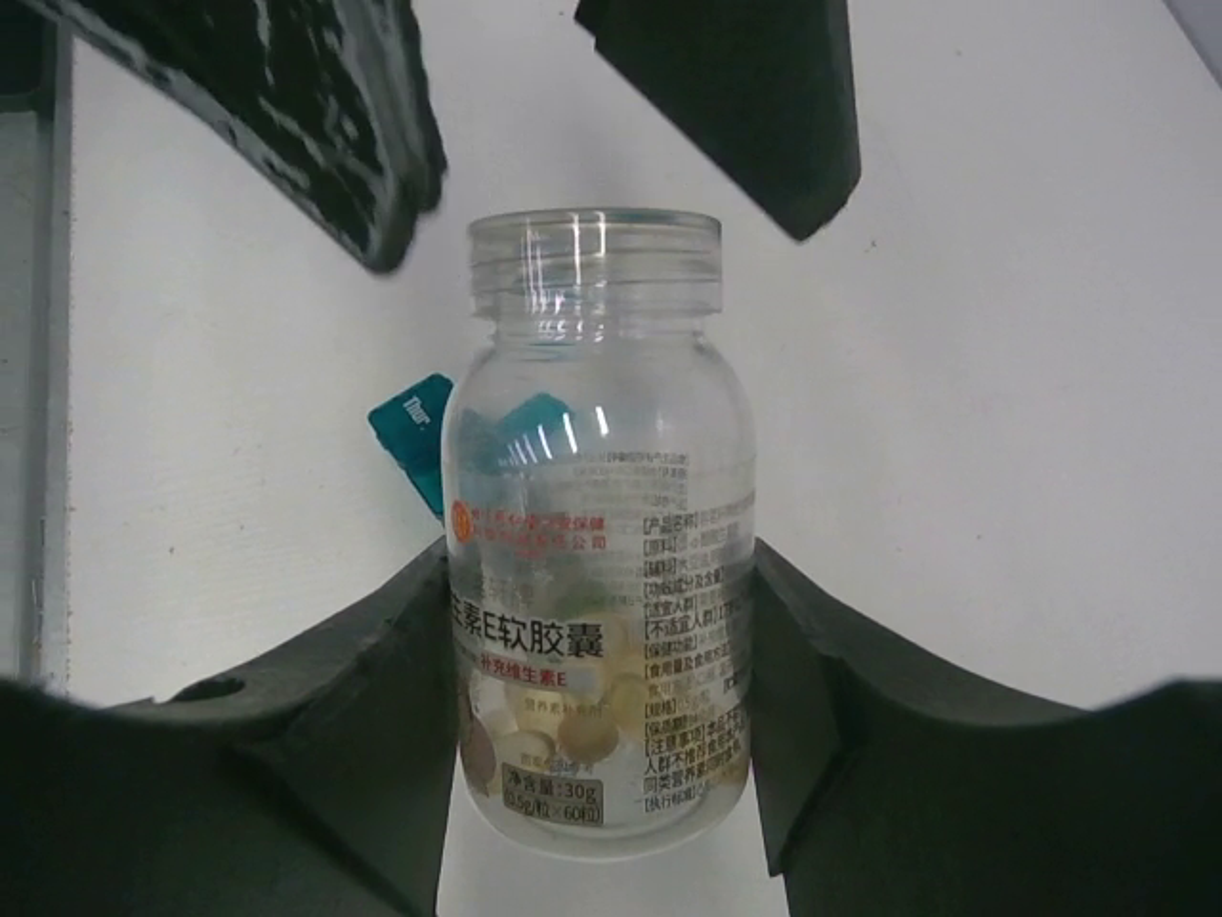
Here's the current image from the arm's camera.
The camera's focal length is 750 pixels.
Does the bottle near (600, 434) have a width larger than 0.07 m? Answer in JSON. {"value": false}
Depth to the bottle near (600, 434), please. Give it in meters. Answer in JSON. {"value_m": 0.100}
